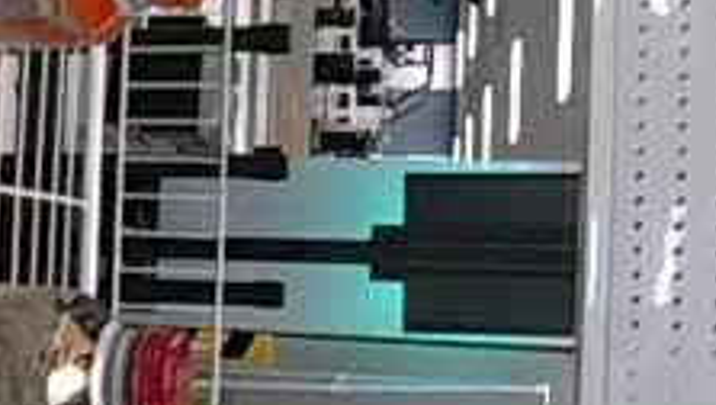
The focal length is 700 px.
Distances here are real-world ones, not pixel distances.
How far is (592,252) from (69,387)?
348 millimetres

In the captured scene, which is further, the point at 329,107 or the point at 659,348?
the point at 329,107

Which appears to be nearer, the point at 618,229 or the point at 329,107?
the point at 618,229

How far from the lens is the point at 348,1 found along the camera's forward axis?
8811mm

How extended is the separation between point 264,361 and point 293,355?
0.09 meters

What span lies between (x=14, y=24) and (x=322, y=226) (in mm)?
1817

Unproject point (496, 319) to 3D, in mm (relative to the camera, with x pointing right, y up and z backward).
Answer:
(266, -233, -1405)

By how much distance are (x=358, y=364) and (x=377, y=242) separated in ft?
2.71

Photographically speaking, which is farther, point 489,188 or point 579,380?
point 489,188

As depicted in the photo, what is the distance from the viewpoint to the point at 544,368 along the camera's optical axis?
2032mm

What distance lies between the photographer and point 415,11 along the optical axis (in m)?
8.84

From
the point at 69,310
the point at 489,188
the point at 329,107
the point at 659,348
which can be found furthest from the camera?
the point at 329,107

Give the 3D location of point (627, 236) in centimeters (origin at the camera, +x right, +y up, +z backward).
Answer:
(17.1, -2.3, -47.1)

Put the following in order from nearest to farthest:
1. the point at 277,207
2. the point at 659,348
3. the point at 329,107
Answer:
the point at 659,348 < the point at 277,207 < the point at 329,107

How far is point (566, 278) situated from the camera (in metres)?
1.39

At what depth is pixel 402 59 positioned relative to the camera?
8854mm

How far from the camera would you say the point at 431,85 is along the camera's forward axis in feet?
28.78

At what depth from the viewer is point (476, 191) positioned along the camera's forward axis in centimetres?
146.6

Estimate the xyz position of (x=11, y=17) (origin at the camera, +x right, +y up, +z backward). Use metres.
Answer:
(-0.133, 0.071, -0.255)

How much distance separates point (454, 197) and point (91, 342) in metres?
1.25

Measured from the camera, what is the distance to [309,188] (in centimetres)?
208.9

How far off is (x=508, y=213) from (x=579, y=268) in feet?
3.23

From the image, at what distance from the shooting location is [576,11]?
5800mm
